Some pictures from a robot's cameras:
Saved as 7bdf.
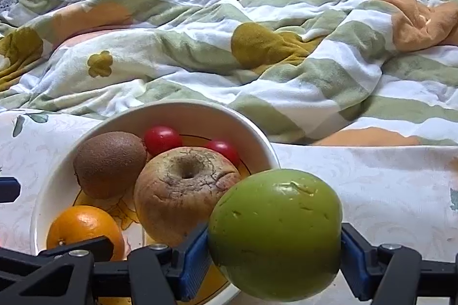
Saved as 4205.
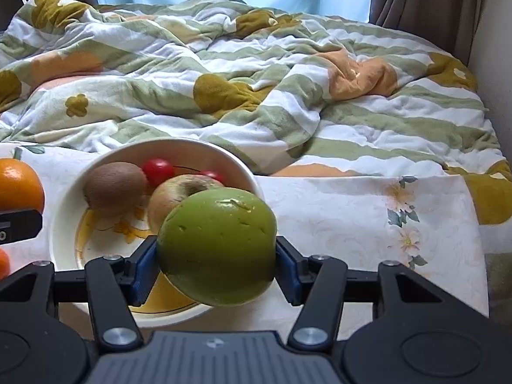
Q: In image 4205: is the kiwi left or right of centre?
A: Left.
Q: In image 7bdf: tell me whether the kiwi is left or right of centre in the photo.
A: Left.
